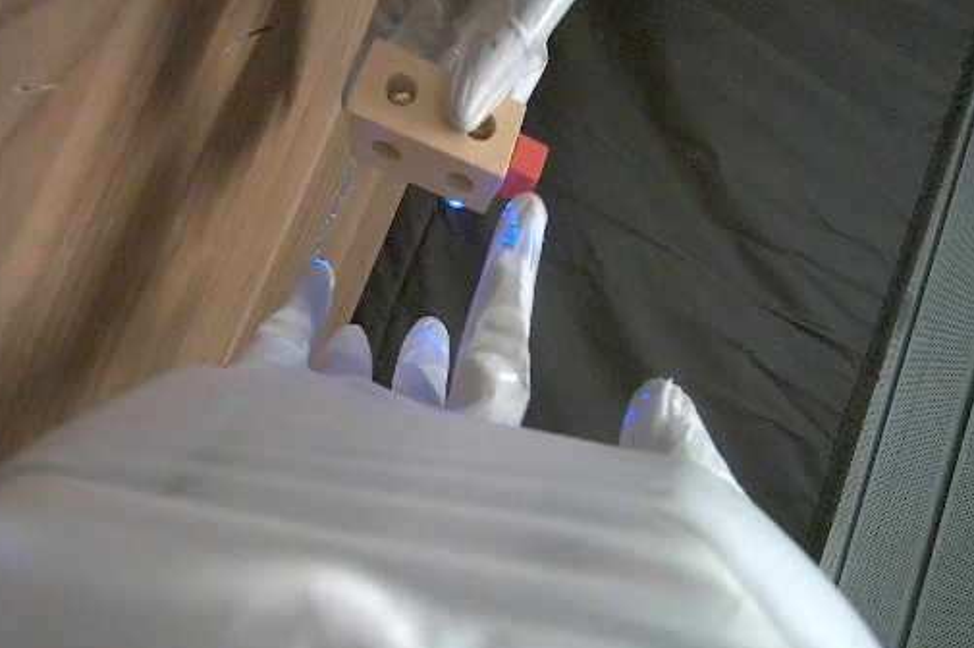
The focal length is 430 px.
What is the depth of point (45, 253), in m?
0.149
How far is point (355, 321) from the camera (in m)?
0.651
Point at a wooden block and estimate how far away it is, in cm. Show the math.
Pixel: (398, 91)
Edge pixels: (351, 91), (510, 161)
Size in the image = √((510 - 351)² + (161 - 91)²) = 174 px
Real size ≈ 6.2 cm
Depth = focal length × real size / size in the image = 430 × 6.2 / 174 = 15.3 cm
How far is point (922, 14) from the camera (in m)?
0.754
